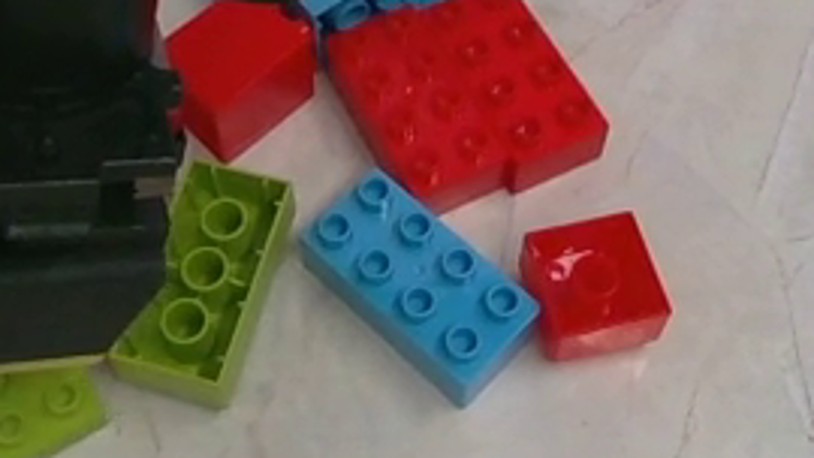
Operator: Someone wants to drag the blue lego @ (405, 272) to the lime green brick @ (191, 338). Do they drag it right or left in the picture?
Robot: left
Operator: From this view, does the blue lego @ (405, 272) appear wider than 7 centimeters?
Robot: no
